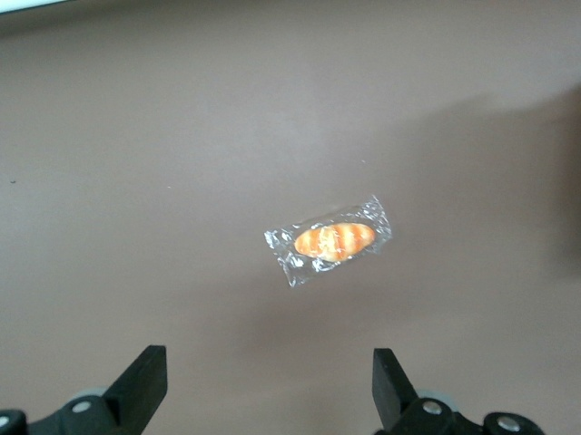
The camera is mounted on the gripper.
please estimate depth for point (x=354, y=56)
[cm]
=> Around 58.3 centimetres
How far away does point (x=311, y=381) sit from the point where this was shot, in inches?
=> Around 25.6 inches
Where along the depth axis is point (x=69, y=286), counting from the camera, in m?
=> Around 0.622 metres
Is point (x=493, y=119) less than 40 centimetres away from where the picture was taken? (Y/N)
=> N
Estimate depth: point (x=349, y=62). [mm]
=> Around 584 millimetres
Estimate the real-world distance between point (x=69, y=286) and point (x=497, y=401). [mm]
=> Around 816 millimetres
